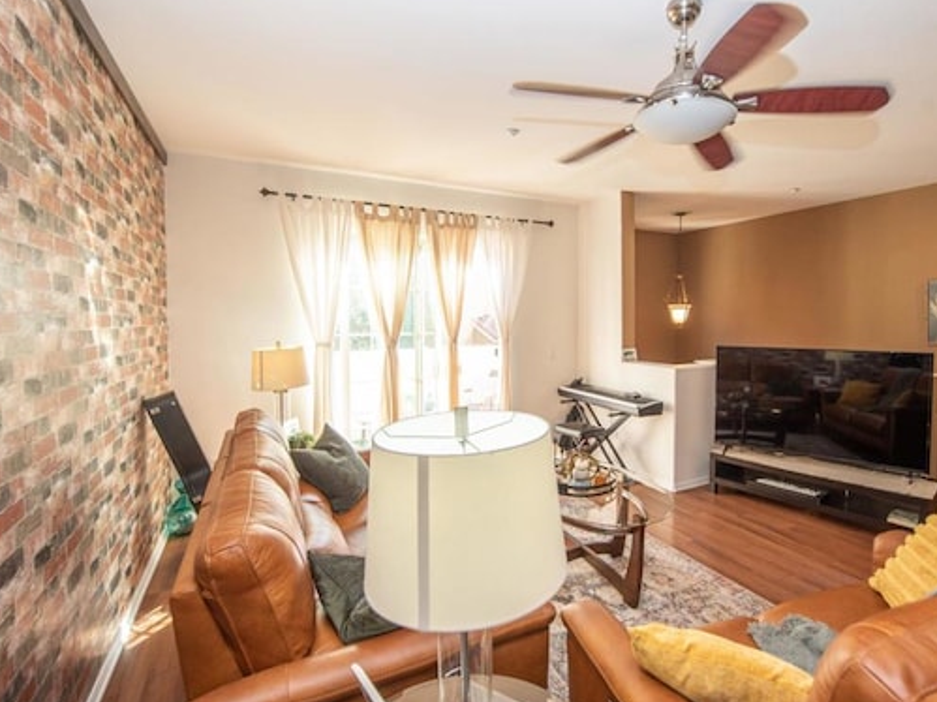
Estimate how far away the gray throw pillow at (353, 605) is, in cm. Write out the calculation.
Edge pixels: (317, 551), (361, 641)
Physical size ≈ 28.3 cm
Apparent size = √((361 - 317)² + (641 - 551)²) = 100 px
Focal length ≈ 510 px
Distance = focal length · physical size / apparent size = 510 · 28.3 / 100 = 144.3 cm
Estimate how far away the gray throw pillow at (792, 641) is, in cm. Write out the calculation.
Edge pixels: (750, 623), (822, 657)
Physical size ≈ 24.0 cm
Apparent size = √((822 - 750)² + (657 - 623)²) = 80 px
Distance = focal length · physical size / apparent size = 510 · 24.0 / 80 = 153.0 cm
